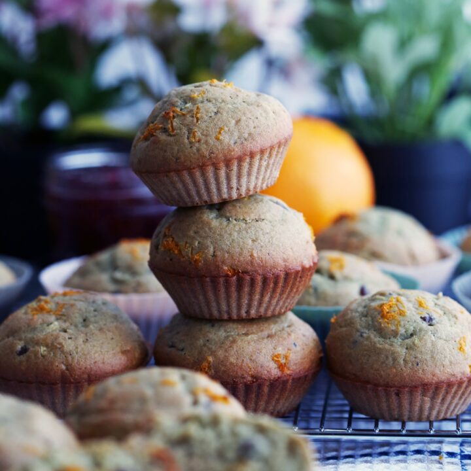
the white paper liner at pixel column 129, row 303 long side: 6.8 centimetres
estimated width of the top muffin in stack at pixel column 210, row 144: 6.9 centimetres
the muffin top crust at pixel column 240, row 347 size along longest axis: 7.1 centimetres
the top muffin in stack at pixel column 210, row 144-the white paper liner at pixel column 129, row 303 closer to camera: the top muffin in stack
less depth (the muffin with dark berry specks at pixel column 146, row 402 vs the paper cupcake liner at pixel column 237, row 294): the muffin with dark berry specks
camera range to the muffin top crust at pixel column 240, row 347: 51.0 centimetres
